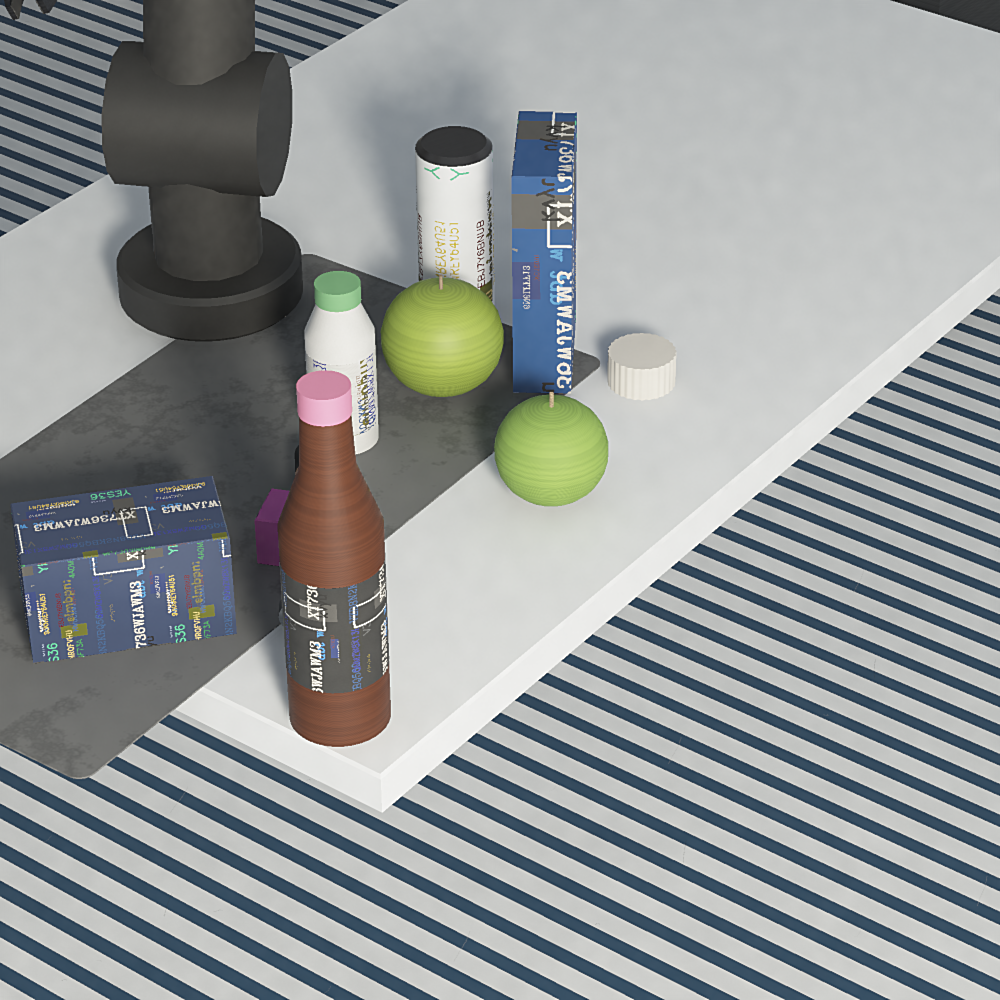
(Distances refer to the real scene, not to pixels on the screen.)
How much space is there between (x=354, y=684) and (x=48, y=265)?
1.970 feet

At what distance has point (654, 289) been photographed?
220.7 centimetres

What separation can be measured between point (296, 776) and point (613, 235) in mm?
686

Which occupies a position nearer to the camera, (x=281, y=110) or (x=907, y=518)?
(x=281, y=110)

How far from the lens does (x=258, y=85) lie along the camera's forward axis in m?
2.070

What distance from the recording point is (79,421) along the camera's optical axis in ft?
6.799

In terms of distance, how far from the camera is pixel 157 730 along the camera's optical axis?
9.123 feet

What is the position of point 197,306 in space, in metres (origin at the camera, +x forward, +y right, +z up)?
(2.132, -0.209, 0.134)

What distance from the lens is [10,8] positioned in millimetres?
1742

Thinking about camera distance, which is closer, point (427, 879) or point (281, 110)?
point (281, 110)

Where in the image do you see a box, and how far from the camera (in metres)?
(544, 251), 2.030 metres

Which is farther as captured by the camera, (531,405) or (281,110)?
(281,110)

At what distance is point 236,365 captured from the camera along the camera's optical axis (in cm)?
212.8

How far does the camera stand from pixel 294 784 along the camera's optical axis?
2718mm

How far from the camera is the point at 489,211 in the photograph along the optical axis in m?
2.127

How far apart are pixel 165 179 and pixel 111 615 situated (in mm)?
385

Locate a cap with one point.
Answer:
(641, 366)

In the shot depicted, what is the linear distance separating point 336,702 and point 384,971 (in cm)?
79.8

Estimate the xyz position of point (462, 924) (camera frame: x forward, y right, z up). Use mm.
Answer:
(2569, -31, -353)
